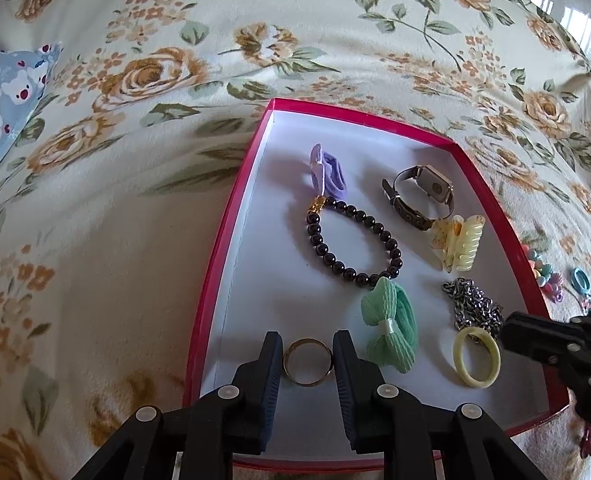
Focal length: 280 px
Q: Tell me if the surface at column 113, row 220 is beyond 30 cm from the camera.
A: No.
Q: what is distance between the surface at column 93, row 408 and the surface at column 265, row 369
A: Roughly 10.3 cm.
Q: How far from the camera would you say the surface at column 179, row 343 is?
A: Roughly 12.2 cm.
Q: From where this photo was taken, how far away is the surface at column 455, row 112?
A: Roughly 37.0 cm.
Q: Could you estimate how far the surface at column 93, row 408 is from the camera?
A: Roughly 9.3 cm.
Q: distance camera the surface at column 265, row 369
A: Roughly 8.8 cm.
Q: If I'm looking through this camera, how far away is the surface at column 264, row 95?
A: Roughly 34.8 cm.
